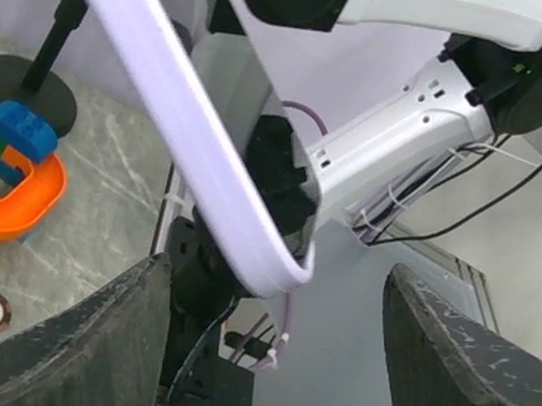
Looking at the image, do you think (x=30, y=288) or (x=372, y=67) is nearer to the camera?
(x=30, y=288)

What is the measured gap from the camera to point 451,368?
8.5cm

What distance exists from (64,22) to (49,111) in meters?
0.100

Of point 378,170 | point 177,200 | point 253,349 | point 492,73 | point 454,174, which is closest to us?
point 492,73

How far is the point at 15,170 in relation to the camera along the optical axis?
22.80 inches

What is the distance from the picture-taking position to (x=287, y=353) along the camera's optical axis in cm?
66.8

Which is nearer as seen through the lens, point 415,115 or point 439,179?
point 415,115

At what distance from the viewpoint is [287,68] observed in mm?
785

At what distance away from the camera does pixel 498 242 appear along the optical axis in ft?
3.813

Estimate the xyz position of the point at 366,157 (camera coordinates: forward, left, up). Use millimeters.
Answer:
(496, -75, 36)

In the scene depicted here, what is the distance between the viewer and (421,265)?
0.969 m

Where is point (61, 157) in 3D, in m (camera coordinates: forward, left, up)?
(0.654, 0.211, 0.046)

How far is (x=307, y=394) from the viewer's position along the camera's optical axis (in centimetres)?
64.6

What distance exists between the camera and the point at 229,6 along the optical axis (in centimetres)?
32.8

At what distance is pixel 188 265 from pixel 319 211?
0.478 feet

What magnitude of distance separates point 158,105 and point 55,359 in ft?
0.170

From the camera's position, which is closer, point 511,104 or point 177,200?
point 511,104

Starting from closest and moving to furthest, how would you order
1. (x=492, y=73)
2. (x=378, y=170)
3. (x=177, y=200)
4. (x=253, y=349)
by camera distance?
1. (x=492, y=73)
2. (x=378, y=170)
3. (x=253, y=349)
4. (x=177, y=200)

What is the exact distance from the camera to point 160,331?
138 mm

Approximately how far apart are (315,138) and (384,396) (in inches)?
13.34

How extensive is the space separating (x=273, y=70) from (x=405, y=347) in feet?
2.289

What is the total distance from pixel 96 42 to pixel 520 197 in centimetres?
74.3

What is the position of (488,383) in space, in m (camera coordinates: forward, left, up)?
(0.078, -0.027, -0.022)
